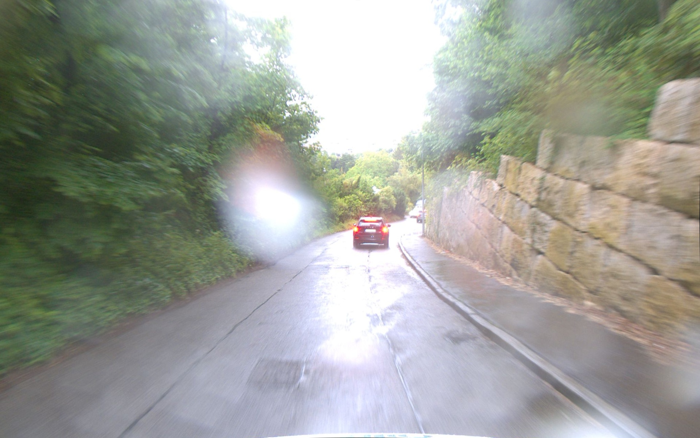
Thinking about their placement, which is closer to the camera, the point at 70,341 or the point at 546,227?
the point at 70,341

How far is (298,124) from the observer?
2600 centimetres

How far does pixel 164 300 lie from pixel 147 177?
203 cm

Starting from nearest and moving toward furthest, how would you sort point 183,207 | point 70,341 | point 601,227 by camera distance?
point 70,341 < point 601,227 < point 183,207

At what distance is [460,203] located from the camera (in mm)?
21304

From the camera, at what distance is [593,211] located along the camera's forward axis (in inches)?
354

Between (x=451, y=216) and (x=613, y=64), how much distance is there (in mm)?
14709

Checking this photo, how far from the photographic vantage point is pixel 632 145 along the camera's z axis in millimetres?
7919

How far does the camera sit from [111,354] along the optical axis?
6369 mm

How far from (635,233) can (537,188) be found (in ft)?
13.4

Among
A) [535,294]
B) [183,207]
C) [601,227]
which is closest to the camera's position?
[601,227]

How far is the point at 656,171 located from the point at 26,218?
26.6 ft

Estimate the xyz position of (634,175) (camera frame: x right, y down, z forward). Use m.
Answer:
(3.65, -0.49, 7.70)

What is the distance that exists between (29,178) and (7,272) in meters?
2.36

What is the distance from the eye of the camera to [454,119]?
2503cm

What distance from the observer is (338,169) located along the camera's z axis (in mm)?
53845

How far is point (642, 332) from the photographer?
22.1 feet

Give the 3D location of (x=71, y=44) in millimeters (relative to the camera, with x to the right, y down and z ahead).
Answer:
(-3875, -2221, 8020)

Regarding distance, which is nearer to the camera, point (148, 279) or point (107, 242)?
point (107, 242)

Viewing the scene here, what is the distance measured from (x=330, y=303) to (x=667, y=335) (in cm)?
580

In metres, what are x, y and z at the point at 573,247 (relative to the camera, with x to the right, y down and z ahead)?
(3.52, 0.49, 9.53)

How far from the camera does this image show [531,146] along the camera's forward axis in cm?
1330

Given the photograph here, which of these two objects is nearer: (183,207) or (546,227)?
(546,227)
